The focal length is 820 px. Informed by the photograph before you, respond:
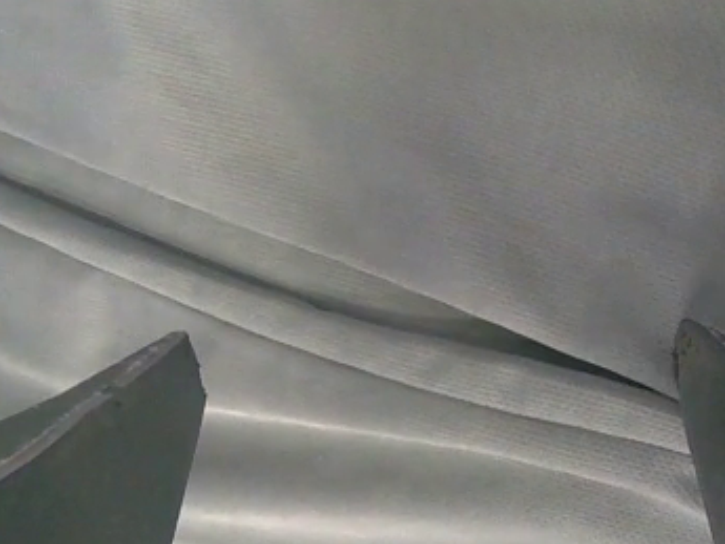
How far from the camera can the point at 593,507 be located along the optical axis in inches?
7.44

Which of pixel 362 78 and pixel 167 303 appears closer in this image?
pixel 362 78

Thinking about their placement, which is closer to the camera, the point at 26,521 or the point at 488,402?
the point at 26,521

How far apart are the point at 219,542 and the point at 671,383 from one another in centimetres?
14.1

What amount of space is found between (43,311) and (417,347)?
11.6cm

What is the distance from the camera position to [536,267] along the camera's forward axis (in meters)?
0.170

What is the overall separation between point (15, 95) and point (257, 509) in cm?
12.7

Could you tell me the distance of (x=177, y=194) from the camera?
0.207 meters

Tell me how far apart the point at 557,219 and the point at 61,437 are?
4.04 inches

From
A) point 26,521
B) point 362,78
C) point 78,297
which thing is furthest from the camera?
point 78,297

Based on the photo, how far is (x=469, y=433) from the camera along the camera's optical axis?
18.9 centimetres

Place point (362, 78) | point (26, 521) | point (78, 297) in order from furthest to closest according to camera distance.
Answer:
point (78, 297)
point (362, 78)
point (26, 521)

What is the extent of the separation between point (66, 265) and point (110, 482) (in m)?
0.131

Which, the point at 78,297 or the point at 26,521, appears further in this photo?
the point at 78,297

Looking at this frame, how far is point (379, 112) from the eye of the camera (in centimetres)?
17.4

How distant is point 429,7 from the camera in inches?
6.30

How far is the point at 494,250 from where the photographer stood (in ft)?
0.570

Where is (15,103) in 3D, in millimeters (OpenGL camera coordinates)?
(-89, 44, -219)

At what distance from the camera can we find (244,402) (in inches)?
8.65

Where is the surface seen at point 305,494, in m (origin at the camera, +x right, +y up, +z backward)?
(-0.015, -0.059, -0.225)

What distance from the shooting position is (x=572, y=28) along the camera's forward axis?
14.9 cm

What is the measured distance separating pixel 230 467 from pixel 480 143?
0.119 metres

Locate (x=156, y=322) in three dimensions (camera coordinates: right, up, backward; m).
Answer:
(-0.054, -0.013, -0.224)
